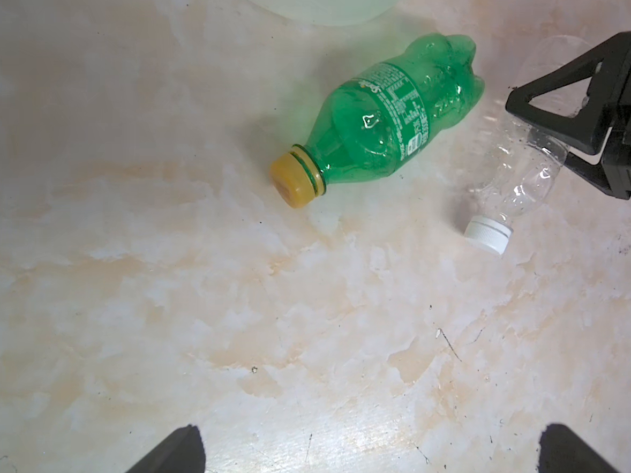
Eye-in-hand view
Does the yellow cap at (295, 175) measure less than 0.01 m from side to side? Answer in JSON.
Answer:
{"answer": false}
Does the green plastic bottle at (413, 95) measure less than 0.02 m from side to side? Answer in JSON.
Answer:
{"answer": false}
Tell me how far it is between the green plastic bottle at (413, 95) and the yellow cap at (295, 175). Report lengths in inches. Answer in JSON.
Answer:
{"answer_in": 3.4}
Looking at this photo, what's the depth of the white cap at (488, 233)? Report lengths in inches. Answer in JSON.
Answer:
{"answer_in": 11.5}
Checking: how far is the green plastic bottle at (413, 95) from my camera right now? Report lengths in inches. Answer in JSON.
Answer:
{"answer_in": 8.6}
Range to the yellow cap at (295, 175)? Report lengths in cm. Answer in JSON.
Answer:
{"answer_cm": 20.2}
